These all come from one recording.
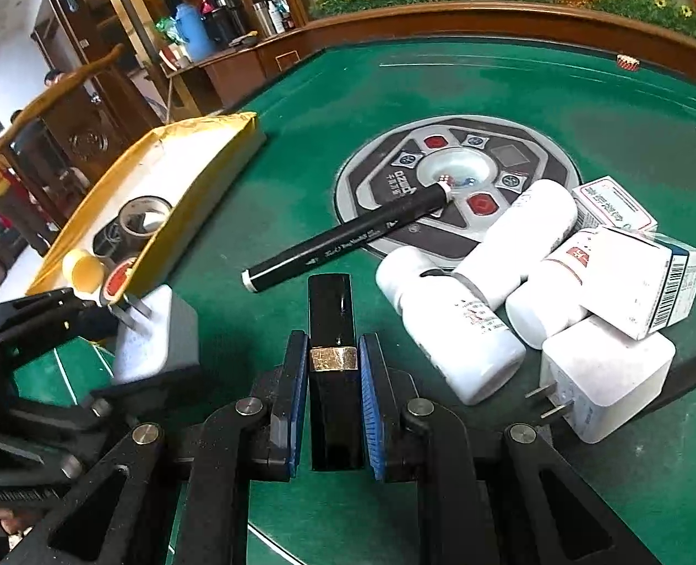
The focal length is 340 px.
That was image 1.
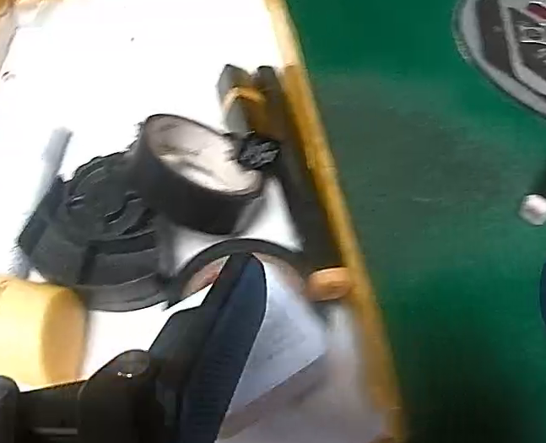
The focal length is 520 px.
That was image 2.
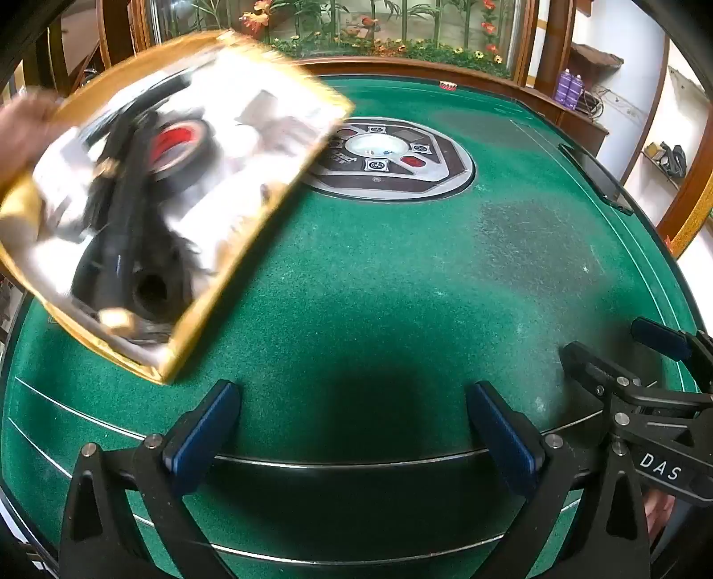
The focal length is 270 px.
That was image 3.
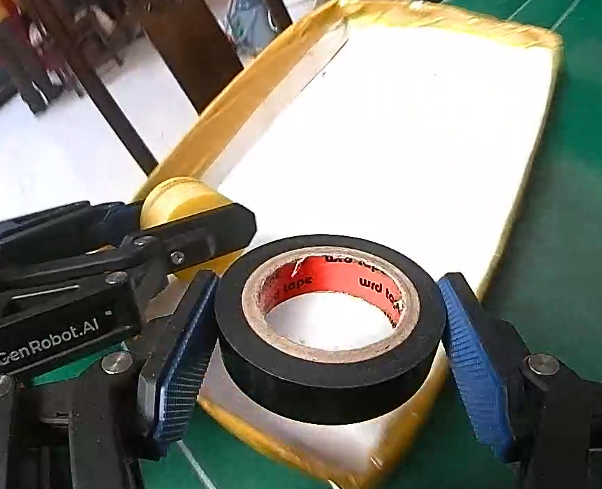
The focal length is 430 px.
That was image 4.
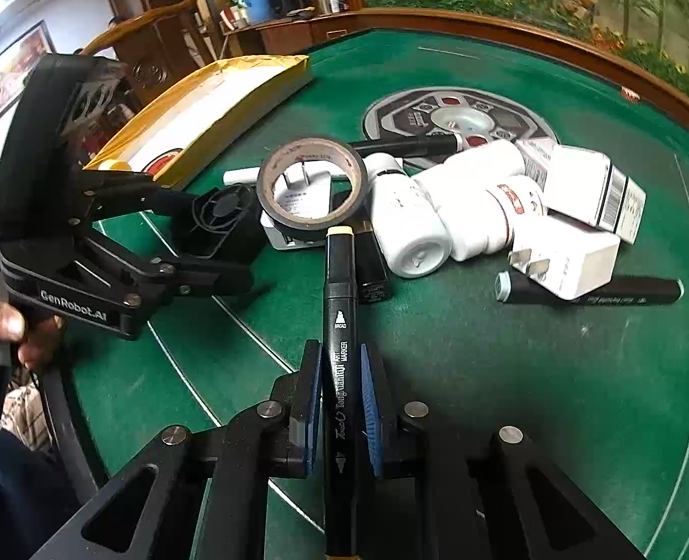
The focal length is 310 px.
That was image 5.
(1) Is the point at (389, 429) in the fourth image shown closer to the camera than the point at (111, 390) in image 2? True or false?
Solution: False
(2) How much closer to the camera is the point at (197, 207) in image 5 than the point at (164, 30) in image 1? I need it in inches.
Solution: 50.9 inches
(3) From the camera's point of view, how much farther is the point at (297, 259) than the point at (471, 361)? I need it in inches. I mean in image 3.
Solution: 1.3 inches
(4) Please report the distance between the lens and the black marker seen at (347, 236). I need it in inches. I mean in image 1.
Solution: 8.4 inches
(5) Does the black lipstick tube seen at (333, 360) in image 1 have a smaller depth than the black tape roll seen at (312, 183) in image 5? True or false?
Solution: True
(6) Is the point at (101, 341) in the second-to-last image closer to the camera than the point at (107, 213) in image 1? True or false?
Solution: True
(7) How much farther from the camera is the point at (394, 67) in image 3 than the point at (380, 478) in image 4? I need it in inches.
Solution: 27.7 inches
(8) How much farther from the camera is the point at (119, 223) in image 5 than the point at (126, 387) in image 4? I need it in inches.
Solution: 7.5 inches
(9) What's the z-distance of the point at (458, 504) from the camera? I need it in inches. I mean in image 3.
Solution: 3.4 inches
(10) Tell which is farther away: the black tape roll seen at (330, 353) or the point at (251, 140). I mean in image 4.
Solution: The point at (251, 140)
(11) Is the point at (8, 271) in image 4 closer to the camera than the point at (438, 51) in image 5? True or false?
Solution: True
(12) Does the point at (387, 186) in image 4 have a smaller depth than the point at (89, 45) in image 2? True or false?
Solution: True
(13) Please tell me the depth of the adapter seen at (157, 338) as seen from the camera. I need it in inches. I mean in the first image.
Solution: 4.8 inches
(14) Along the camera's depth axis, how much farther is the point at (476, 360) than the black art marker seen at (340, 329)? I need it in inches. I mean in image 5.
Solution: 1.2 inches
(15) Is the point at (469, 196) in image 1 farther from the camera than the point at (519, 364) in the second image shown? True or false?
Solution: True
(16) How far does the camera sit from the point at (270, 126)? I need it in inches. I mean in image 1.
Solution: 15.5 inches
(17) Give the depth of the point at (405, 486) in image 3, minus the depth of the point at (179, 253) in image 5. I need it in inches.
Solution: -4.8 inches
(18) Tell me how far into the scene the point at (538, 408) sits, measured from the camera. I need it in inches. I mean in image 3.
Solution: 4.3 inches
